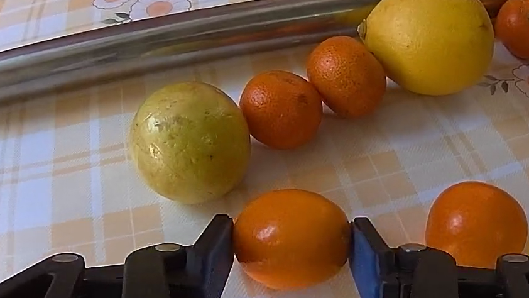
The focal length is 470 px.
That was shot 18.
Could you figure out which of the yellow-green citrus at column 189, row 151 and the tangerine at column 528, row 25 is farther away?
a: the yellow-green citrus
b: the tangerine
b
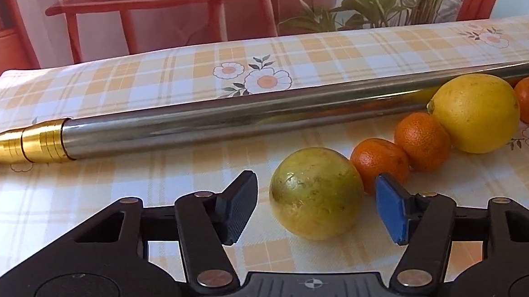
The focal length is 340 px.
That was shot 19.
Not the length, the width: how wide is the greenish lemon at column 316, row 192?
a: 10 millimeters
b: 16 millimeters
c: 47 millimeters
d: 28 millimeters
c
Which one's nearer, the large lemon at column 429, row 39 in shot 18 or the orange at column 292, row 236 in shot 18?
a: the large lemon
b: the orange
b
